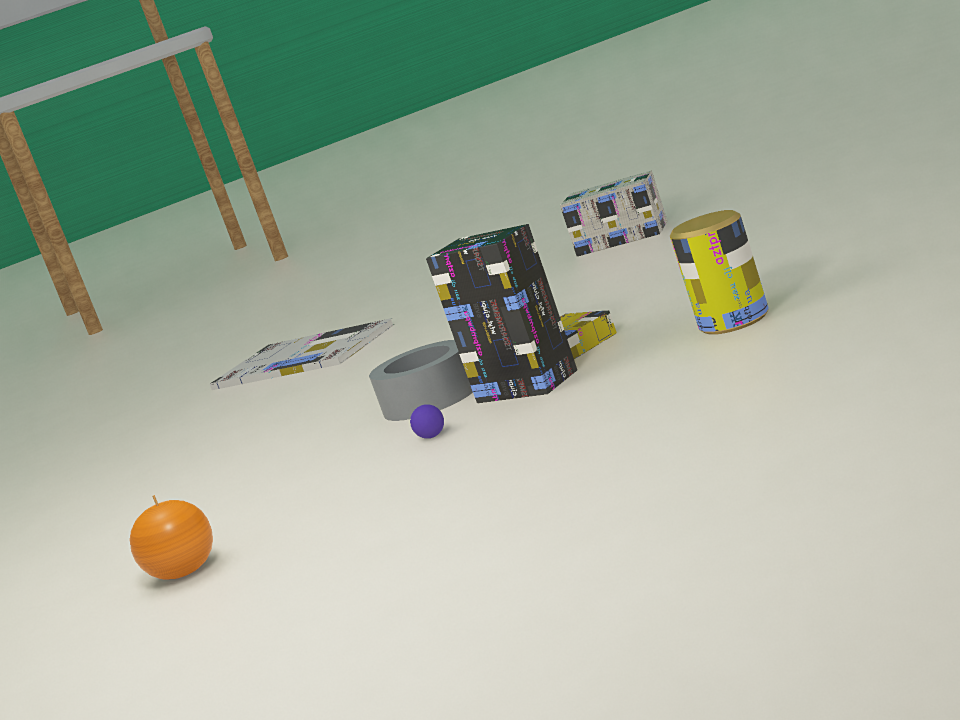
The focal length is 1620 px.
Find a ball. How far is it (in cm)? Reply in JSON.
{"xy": [427, 421], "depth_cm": 160.7}
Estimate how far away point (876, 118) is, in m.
2.465
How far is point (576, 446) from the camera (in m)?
1.448
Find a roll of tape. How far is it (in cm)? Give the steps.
Location: (422, 382)
Edge pixels: (377, 397), (463, 366)
Span in the image = sqrt((463 - 377)**2 + (397 - 366)**2) = 91 px
Actual span ~ 9.8 cm
Distance from the camera = focal length * actual span / span in the image = 1620 * 9.8 / 91 = 174.5 cm
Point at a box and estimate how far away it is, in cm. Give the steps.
Location: (614, 213)
Edge pixels: (567, 227), (660, 200)
Span in the image = sqrt((660 - 567)**2 + (227 - 200)**2) = 97 px
Actual span ~ 13.2 cm
Distance from the camera = focal length * actual span / span in the image = 1620 * 13.2 / 97 = 220.5 cm
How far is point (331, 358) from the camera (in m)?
2.087
